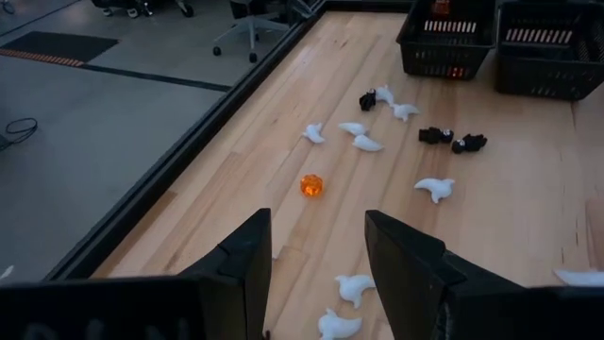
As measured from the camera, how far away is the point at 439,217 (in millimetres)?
270

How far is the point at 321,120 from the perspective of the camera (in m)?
0.382

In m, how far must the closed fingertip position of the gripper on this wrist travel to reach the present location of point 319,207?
0.185

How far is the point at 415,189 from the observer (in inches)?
11.52

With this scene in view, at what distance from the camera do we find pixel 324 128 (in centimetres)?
37.0

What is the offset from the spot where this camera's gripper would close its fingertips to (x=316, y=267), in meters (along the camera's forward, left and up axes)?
(0.144, 0.000, -0.060)

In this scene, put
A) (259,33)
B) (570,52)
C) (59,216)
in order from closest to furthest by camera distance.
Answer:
(570,52)
(59,216)
(259,33)

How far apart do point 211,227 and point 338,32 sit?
0.420 metres

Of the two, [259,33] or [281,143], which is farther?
[259,33]

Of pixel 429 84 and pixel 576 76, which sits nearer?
pixel 576 76

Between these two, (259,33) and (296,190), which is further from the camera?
(259,33)

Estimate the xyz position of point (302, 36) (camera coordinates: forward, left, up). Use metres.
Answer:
(0.547, 0.003, 0.245)

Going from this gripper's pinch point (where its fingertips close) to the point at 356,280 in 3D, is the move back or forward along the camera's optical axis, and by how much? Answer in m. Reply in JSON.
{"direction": "forward", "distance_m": 0.129}

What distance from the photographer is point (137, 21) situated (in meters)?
3.319

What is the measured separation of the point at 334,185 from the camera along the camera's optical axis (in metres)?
0.310

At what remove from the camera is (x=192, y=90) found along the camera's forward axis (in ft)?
7.128

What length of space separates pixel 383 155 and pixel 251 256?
0.915ft

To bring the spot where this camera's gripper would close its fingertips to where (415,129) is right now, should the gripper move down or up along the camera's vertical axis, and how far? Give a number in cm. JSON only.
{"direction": "up", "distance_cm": 6.8}

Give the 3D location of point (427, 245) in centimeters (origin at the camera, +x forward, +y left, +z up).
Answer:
(7.9, -3.2, -1.9)

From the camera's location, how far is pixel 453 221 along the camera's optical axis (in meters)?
0.265

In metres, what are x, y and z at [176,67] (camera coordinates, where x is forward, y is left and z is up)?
(2.449, 1.024, 0.848)

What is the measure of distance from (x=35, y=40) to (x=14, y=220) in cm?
286.7

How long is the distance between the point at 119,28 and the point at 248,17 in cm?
165.8

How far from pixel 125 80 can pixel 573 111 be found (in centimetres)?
277.1

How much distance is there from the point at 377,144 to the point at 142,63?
2.831 meters

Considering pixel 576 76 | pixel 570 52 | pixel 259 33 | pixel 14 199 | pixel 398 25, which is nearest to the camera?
pixel 576 76

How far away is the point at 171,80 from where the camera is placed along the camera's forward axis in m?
2.312
